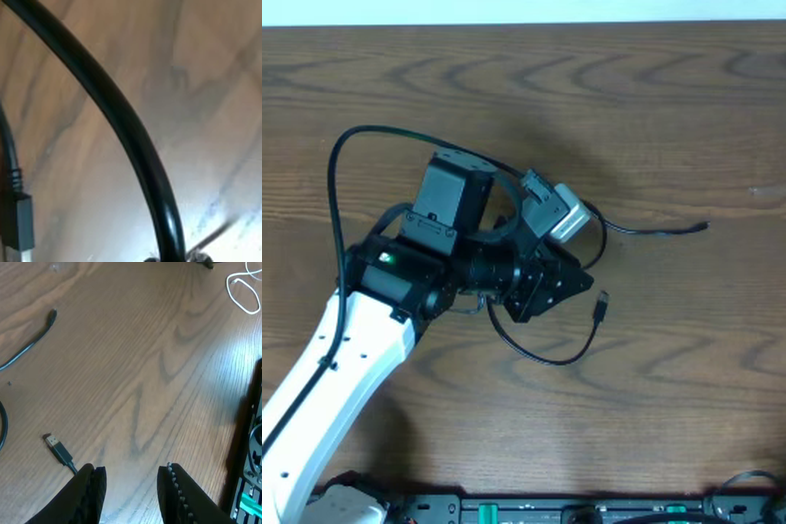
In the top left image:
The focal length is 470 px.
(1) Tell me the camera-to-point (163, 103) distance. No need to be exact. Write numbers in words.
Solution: twenty centimetres
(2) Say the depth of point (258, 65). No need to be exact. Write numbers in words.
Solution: twenty-one centimetres
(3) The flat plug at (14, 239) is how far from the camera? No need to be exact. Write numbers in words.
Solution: nineteen centimetres
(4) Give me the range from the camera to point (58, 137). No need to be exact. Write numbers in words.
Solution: nineteen centimetres
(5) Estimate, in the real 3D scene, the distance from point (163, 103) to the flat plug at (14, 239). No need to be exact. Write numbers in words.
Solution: eight centimetres
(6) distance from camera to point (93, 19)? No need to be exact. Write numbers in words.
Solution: nineteen centimetres
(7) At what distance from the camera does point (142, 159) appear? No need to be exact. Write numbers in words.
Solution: nine centimetres
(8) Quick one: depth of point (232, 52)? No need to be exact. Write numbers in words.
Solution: twenty centimetres
